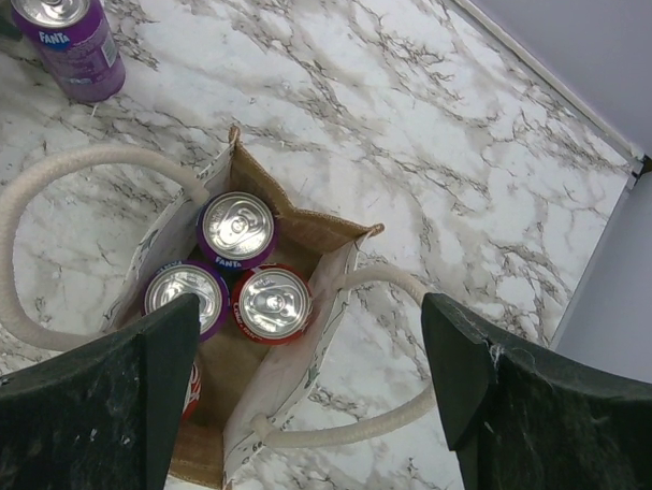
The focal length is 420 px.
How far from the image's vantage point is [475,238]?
51.0 cm

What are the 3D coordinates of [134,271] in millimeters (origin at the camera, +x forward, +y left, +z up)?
(277, 125, -17)

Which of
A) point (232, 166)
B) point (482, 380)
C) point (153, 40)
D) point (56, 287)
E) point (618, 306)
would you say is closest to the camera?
point (482, 380)

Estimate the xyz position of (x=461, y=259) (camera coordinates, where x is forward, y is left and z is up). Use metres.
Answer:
(0.501, -0.161, -0.017)

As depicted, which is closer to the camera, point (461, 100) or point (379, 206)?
point (379, 206)

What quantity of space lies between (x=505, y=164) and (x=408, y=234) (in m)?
0.170

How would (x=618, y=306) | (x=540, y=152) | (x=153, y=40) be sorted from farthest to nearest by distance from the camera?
(x=540, y=152) → (x=618, y=306) → (x=153, y=40)

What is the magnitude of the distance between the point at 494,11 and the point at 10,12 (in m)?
0.552

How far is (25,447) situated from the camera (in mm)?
62

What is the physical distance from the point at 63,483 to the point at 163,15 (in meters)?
0.506

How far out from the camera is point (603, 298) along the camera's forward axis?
538mm

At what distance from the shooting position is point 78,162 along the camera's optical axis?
0.628ft

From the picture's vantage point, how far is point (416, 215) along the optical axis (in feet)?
1.629

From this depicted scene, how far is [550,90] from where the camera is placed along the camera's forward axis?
58.0 centimetres

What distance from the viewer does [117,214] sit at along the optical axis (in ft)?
1.367

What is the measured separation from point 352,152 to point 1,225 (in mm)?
369

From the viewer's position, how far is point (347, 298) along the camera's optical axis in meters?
0.300

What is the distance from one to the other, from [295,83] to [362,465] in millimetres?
424

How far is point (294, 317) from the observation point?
32.6cm

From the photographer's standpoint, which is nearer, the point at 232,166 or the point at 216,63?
the point at 232,166

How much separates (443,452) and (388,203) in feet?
0.926

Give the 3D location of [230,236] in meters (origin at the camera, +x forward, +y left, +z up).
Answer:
(0.326, 0.073, 0.006)

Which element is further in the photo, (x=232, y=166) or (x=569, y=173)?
(x=569, y=173)
